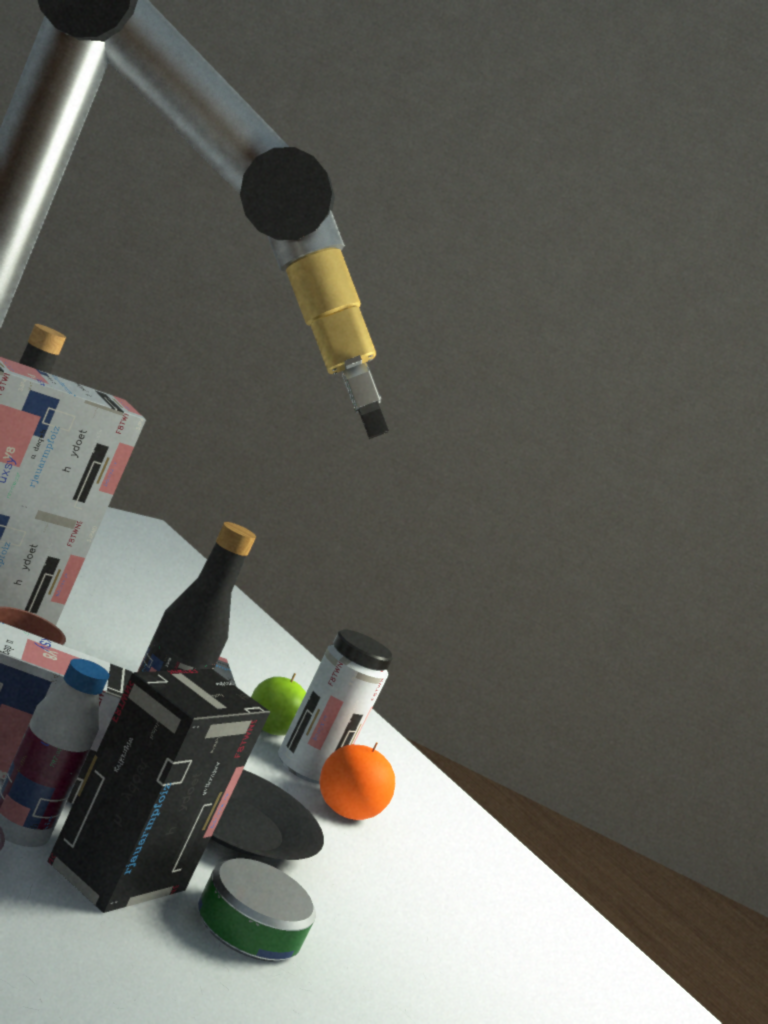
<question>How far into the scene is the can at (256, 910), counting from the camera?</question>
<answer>3.1 feet</answer>
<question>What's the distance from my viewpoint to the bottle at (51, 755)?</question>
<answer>3.1 feet</answer>
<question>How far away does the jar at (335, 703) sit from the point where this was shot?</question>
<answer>4.2 feet</answer>
